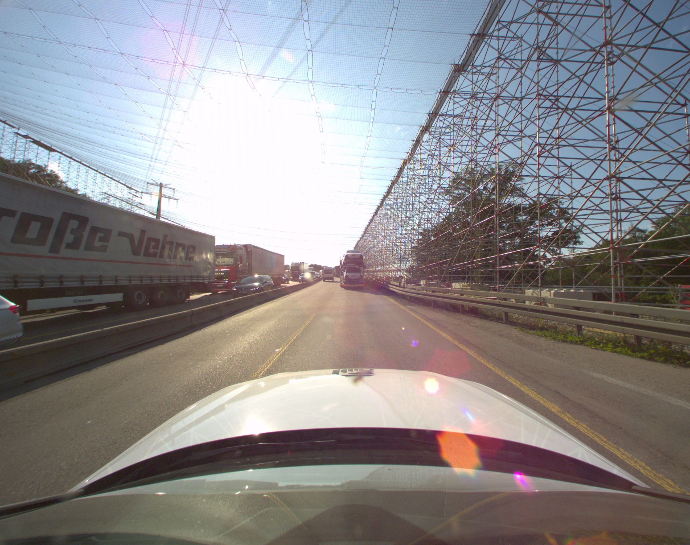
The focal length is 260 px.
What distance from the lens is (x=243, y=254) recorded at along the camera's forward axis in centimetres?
2053

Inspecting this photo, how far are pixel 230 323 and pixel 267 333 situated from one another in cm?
205

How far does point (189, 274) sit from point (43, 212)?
6800 mm

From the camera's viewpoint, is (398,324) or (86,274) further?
(86,274)

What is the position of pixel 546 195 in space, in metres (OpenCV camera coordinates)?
(7.60, -2.88, 9.97)

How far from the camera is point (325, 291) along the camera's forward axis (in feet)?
72.4

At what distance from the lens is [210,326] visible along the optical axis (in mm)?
7617

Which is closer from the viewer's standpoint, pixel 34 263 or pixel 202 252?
pixel 34 263

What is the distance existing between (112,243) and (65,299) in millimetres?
2432

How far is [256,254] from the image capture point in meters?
23.4

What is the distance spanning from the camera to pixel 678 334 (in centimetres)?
415

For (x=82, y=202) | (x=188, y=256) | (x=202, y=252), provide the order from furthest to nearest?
(x=202, y=252)
(x=188, y=256)
(x=82, y=202)

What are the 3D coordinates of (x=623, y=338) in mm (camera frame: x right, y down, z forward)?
(5694, 1379, 5378)

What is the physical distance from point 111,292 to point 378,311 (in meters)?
10.4

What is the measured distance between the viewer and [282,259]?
34346 millimetres

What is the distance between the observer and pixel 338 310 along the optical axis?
10.8 m

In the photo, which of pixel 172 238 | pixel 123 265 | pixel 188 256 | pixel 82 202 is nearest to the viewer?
pixel 82 202

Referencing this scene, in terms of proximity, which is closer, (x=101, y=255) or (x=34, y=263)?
(x=34, y=263)

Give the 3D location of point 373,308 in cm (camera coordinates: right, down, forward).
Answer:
(104, 160, 1108)

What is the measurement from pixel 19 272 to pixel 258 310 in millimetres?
6469

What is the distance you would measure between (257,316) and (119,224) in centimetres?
625

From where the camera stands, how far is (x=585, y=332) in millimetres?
6660

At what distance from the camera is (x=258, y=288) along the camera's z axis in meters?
16.1
